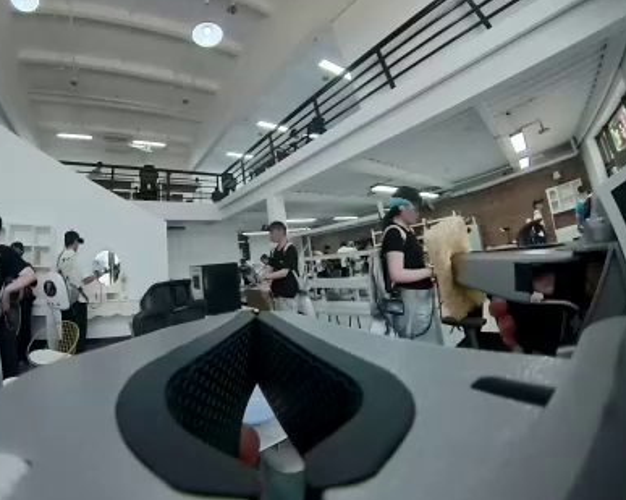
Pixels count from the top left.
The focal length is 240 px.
Is the spot at (x=109, y=26) at less than 2 m from the camera? Format: JSON
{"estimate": false}
Is the sponge @ (x=444, y=264) at less than 0.3 m from the camera? Format: JSON
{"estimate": true}
Is the spot at (x=188, y=292) at less than 0.8 m from the camera? Format: JSON
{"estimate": false}
